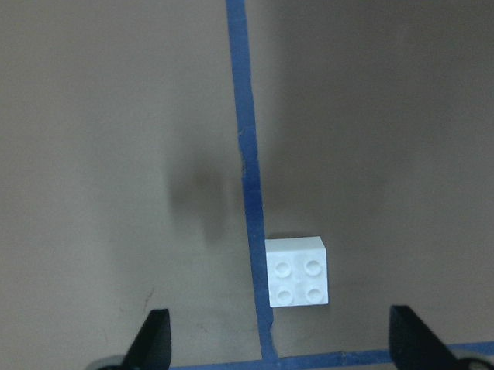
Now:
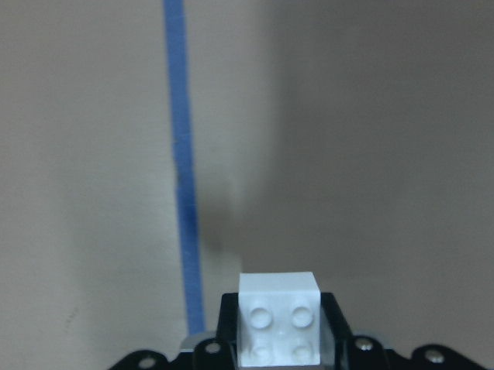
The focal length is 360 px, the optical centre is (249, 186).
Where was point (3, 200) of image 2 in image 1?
[132, 202]
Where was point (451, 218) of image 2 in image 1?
out of view
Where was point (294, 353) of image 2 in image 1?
moved
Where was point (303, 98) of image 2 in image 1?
[468, 87]
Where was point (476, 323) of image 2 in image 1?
out of view
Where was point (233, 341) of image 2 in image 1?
on the gripper
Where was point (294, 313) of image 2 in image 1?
moved
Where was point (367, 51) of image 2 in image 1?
out of view
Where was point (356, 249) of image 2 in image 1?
out of view
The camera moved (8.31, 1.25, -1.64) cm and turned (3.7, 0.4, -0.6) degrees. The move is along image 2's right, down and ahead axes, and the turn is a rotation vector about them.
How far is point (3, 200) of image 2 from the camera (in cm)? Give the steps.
In image 1: (132, 202)
Lens distortion: small
Corrected for the turn = (132, 202) rotated by (-3.7, -0.4, 0.6) degrees = (128, 224)
Shift in x = 128 − 3 = 125 px
Pixels from centre = 128 − 249 = -121 px
Depth = (focal length × move right − pixels from centre × move ahead) / shift = (360 × 8.31 − (-121) × (-1.64)) / 125 = (2991.6 − 198.44) / 125 = 2793.16 / 125 = 22.3 cm
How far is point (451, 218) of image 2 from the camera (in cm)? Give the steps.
In image 1: out of view, so can't triangulate
Estimated depth ≈ 21.7 cm
